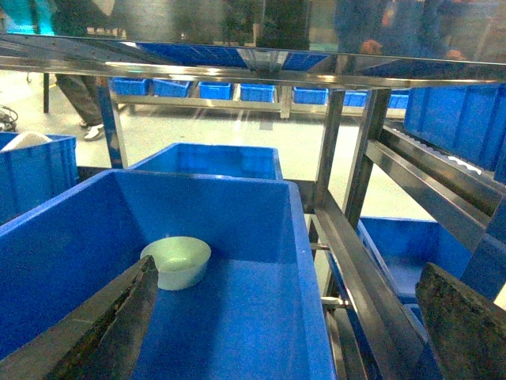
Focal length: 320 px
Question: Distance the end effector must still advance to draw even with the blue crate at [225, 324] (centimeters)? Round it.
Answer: 24 cm

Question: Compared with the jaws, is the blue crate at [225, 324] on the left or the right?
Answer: left

